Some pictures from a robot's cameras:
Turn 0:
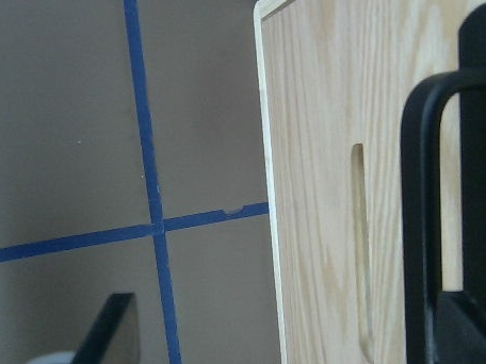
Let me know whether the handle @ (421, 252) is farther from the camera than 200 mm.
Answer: No.
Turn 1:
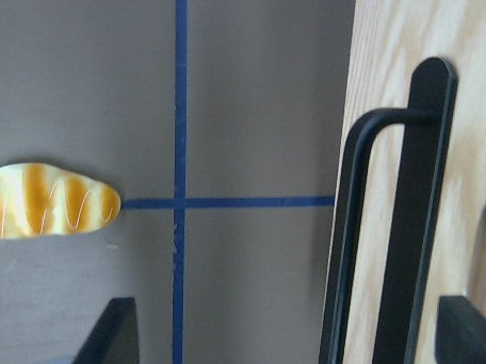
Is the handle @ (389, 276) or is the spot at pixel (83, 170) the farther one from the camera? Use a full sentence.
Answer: Of the handle @ (389, 276) and the spot at pixel (83, 170), the more remote from the camera is the spot at pixel (83, 170).
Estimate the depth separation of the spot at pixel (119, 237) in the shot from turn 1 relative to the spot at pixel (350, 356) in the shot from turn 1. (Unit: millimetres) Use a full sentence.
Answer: Behind the spot at pixel (350, 356) in the shot from turn 1, at a greater camera distance, sits the spot at pixel (119, 237) in the shot from turn 1, by 162 mm.
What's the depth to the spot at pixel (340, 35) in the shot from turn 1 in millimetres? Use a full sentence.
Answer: Looking through the camera, the spot at pixel (340, 35) in the shot from turn 1 is about 437 mm away.
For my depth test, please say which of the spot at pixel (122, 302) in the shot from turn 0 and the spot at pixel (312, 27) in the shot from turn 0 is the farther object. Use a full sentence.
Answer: Measured from the camera, the farther of the spot at pixel (122, 302) in the shot from turn 0 and the spot at pixel (312, 27) in the shot from turn 0 is the spot at pixel (312, 27) in the shot from turn 0.
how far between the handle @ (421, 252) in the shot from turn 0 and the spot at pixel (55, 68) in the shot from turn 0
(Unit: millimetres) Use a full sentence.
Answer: The handle @ (421, 252) in the shot from turn 0 and the spot at pixel (55, 68) in the shot from turn 0 are 293 mm apart.
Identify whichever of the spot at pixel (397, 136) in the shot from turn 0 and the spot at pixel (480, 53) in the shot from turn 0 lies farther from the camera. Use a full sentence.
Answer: Out of the spot at pixel (397, 136) in the shot from turn 0 and the spot at pixel (480, 53) in the shot from turn 0, the one further from the camera is the spot at pixel (397, 136) in the shot from turn 0.
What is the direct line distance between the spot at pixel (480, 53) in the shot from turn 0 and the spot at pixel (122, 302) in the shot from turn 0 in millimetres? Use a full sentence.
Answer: The straight-line distance between the spot at pixel (480, 53) in the shot from turn 0 and the spot at pixel (122, 302) in the shot from turn 0 is 143 mm.
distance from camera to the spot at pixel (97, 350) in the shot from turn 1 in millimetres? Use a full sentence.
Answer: Relative to the camera, the spot at pixel (97, 350) in the shot from turn 1 sits at a depth of 113 mm.
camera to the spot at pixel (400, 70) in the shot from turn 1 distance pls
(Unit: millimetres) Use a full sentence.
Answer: The estimated depth of the spot at pixel (400, 70) in the shot from turn 1 from the camera is 242 mm.
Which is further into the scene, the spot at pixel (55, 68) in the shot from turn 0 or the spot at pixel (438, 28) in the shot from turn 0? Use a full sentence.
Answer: Of the spot at pixel (55, 68) in the shot from turn 0 and the spot at pixel (438, 28) in the shot from turn 0, the one sitting further away is the spot at pixel (55, 68) in the shot from turn 0.
